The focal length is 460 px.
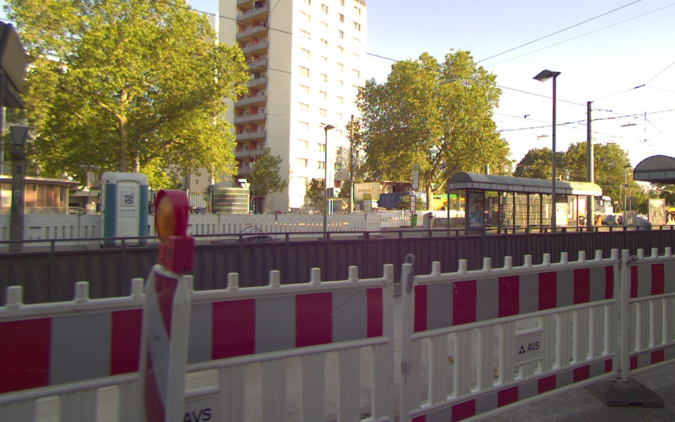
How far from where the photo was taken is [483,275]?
8.86 m

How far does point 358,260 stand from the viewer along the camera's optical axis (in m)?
7.52

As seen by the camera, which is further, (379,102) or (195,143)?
(379,102)

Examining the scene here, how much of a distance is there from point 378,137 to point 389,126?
5.48m

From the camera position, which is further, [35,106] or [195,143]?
[195,143]

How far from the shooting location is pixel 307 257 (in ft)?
23.1

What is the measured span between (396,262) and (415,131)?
38.8 metres

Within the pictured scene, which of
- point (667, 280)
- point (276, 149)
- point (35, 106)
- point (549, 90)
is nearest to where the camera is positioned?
point (667, 280)

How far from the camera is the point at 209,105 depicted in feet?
120

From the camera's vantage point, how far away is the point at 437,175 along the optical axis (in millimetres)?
56838

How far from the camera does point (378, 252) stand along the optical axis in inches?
306

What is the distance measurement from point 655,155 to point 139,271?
16.0 meters

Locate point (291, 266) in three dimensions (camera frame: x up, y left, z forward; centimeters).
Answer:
(-78, 67, 691)

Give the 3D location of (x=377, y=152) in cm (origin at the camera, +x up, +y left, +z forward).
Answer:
(683, -486, 5578)

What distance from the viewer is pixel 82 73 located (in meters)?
28.1

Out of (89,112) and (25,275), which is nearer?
(25,275)

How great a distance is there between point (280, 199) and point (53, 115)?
138 feet

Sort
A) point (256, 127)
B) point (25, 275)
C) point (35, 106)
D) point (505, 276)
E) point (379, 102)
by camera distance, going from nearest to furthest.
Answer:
1. point (25, 275)
2. point (505, 276)
3. point (35, 106)
4. point (379, 102)
5. point (256, 127)

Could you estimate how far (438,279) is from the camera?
8458 mm

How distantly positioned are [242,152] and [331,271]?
2810 inches

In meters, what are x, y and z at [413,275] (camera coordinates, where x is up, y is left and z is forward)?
(-1.10, -1.36, 8.16)

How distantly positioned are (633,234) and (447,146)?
35953mm

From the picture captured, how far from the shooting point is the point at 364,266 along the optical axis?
7.56 m
